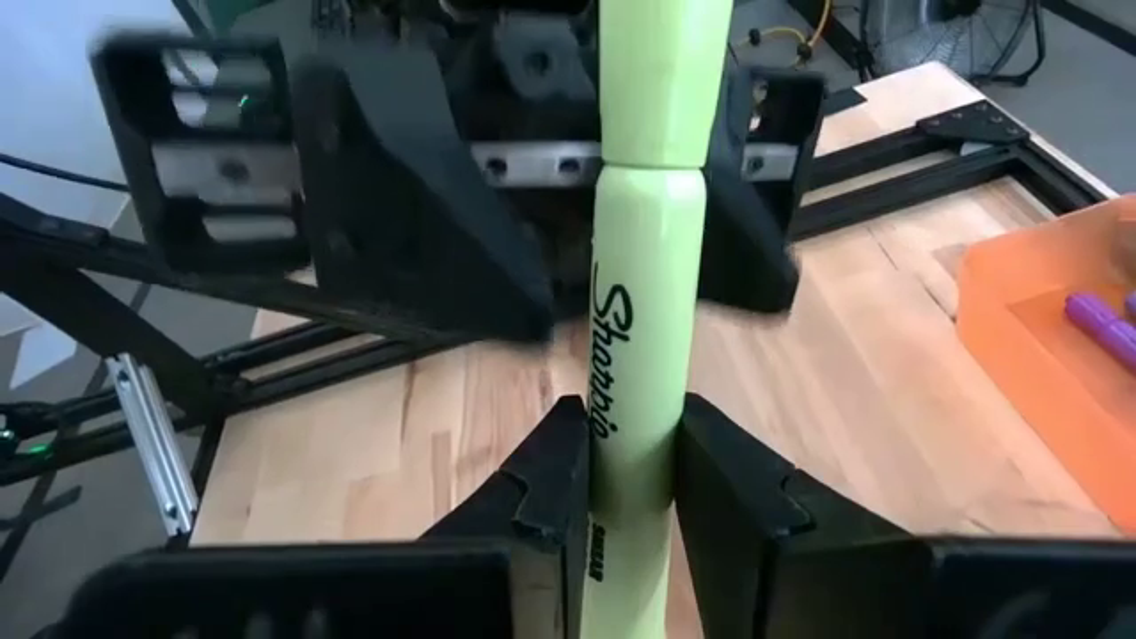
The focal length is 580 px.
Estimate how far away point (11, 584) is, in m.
1.638
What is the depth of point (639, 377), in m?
0.086
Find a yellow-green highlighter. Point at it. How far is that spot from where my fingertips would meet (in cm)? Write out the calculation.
Where the fingertips would meet: pixel (632, 419), depth ≈ 10.9 cm
Yellow-green highlighter: pixel (643, 304), depth ≈ 8.3 cm
Ahead = object depth - fingertip depth = 8.3 - 10.9 = -2.6 cm
Right of the fingertips ≈ -0.1 cm
Down from the fingertips ≈ -2.1 cm
Total distance = sqrt(ahead^2 + right^2 + down^2) = sqrt((-2.6)^2 + (-0.1)^2 + (-2.1)^2) = 3.3 cm
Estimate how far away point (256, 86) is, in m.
0.132
